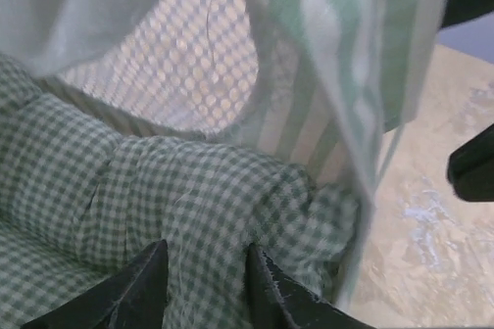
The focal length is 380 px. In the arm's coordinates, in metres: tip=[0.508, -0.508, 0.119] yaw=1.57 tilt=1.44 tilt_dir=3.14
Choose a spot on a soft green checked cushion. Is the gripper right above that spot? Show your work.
Soft green checked cushion: pixel (55, 148)
Where the gripper would land: (206, 252)
Offset right in the picture: about -0.077 m
Offset up in the picture: about 0.062 m
Picture right, in the arm's axes = (cos(yaw), sin(yaw)) = (cos(1.57), sin(1.57)) = (0.001, 1.000)
Picture up, in the arm's axes = (-sin(yaw), cos(yaw)) = (-1.000, 0.001)
Move = offset right * picture right + offset up * picture up = -0.077 * (0.001, 1.000) + 0.062 * (-1.000, 0.001) = (-0.062, -0.077) m
New position = tip + move = (0.508, -0.508) + (-0.062, -0.077) = (0.446, -0.585) m
Length of the move = sqrt((-0.062)^2 + (-0.077)^2) = 0.099 m
Lined up (within 0.02 m)? 0.099 >= 0.02, so no
